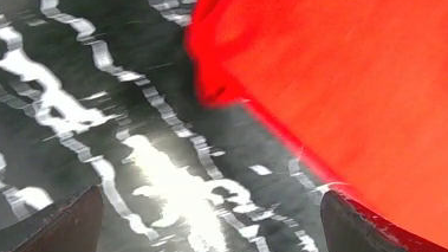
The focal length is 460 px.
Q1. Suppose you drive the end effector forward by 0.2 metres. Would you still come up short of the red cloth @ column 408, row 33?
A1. Nope

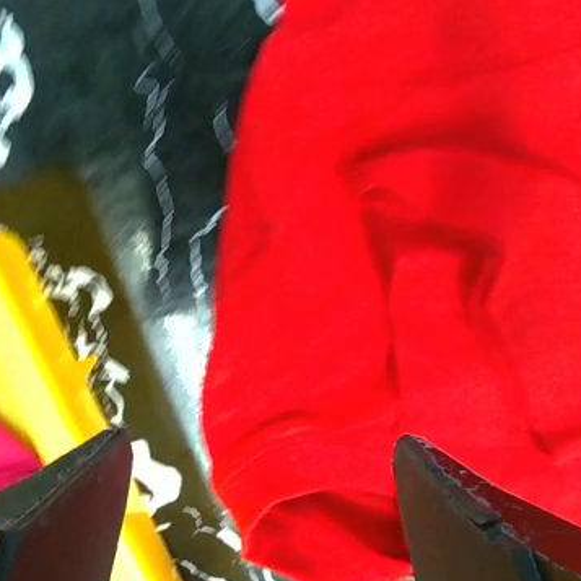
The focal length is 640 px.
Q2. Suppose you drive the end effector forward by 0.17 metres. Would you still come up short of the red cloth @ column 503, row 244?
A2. Nope

